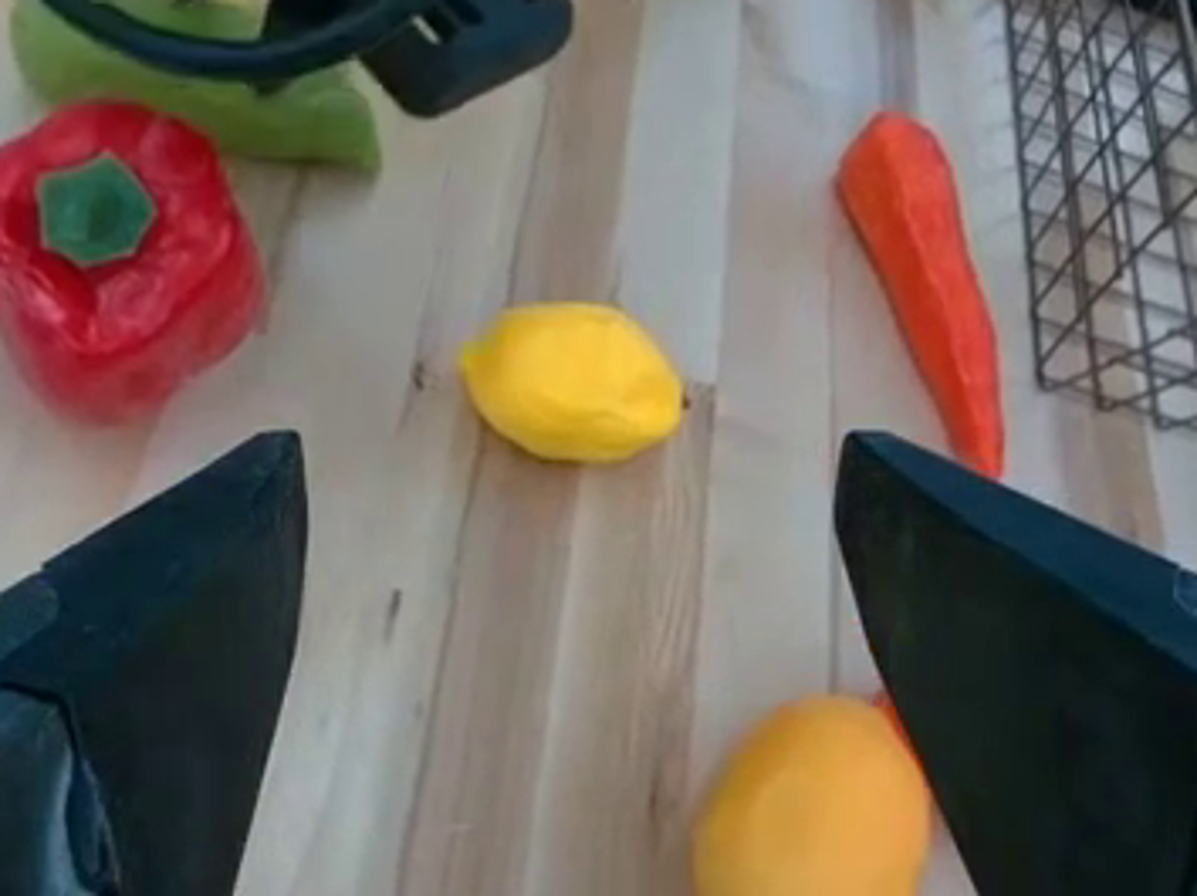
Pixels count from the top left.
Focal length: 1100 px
Turning the picture a quarter turn clockwise, is the red pepper @ (106, 258) then above or below the lemon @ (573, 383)? above
If the arm is centered on the lemon and needs to be centered on the red pepper @ (106, 258), does it move left or right in the camera view? left
